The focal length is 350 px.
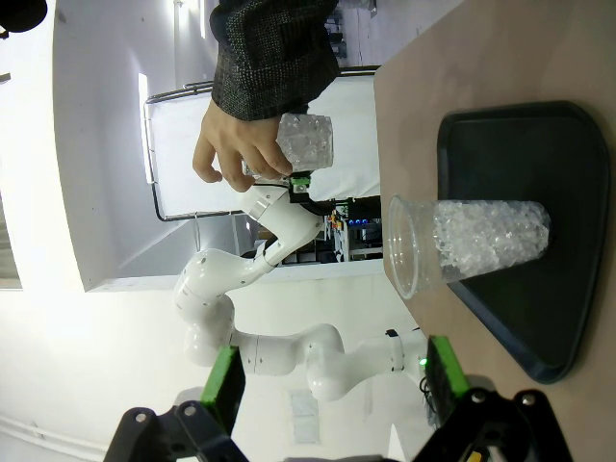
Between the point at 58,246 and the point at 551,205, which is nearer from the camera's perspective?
the point at 551,205

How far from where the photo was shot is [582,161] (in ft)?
0.736

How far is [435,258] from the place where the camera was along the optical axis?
27.8 cm

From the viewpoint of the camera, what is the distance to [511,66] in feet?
1.022

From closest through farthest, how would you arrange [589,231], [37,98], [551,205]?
[589,231]
[551,205]
[37,98]

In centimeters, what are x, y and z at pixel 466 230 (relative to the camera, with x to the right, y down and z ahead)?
(13.7, -1.0, 27.0)

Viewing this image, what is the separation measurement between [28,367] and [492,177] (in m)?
2.319

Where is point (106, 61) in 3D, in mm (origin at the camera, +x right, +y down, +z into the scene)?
(-1302, -1208, 1867)

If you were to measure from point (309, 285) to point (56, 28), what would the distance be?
1.950 m

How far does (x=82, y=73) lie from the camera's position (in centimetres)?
162.8

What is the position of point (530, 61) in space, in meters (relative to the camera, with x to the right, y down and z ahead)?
(0.233, -0.184, 0.269)

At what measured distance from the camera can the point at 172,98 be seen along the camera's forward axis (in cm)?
185.4

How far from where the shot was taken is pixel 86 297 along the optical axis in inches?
57.34

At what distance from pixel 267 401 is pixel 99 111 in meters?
1.931

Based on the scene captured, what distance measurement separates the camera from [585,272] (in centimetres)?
23.5

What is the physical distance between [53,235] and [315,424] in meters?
1.605

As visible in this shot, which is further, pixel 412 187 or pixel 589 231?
pixel 412 187

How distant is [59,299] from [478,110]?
1.857m

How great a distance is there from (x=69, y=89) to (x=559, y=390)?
225.3cm

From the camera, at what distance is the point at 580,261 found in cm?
24.1

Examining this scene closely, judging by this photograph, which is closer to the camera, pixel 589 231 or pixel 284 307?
pixel 589 231

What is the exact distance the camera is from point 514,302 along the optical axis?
0.387m

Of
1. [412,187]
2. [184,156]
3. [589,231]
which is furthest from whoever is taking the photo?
[184,156]
